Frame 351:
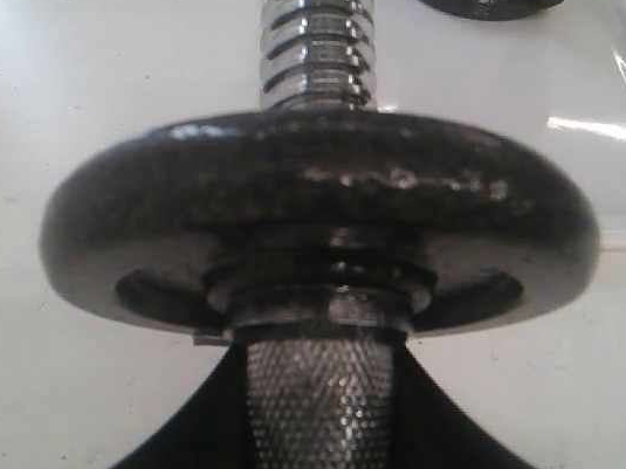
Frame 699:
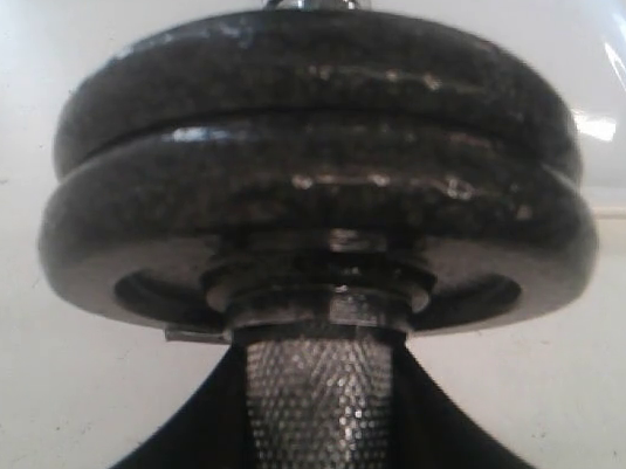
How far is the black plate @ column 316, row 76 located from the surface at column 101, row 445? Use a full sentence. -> Measured in 3D, the distance from the black plate @ column 316, row 76 to the surface at column 101, row 445 is 149 mm.
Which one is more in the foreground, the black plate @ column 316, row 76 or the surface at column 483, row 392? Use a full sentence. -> Comparing how far the black plate @ column 316, row 76 and the surface at column 483, row 392 are from the camera, the nearer is the black plate @ column 316, row 76.
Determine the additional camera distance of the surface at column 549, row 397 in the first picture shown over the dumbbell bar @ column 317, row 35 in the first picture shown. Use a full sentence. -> Behind the dumbbell bar @ column 317, row 35 in the first picture shown, at a greater camera distance, sits the surface at column 549, row 397 in the first picture shown, by 88 mm.
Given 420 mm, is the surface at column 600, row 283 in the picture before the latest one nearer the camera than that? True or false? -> true
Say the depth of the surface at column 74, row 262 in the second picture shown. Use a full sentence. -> Looking through the camera, the surface at column 74, row 262 in the second picture shown is about 76 mm away.
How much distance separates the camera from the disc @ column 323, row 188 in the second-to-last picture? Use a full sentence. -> From the look of it, the disc @ column 323, row 188 in the second-to-last picture is 55 mm from the camera.
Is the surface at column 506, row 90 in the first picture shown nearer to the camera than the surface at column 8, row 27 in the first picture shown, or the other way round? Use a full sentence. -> Between the surface at column 506, row 90 in the first picture shown and the surface at column 8, row 27 in the first picture shown, the nearer to the camera turns out to be the surface at column 506, row 90 in the first picture shown.
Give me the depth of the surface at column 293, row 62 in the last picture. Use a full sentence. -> Relative to the camera, the surface at column 293, row 62 in the last picture sits at a depth of 60 mm.
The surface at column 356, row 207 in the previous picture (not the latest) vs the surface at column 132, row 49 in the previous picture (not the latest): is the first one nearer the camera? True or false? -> true
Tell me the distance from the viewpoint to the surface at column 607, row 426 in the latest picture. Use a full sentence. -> The depth of the surface at column 607, row 426 in the latest picture is 171 mm.
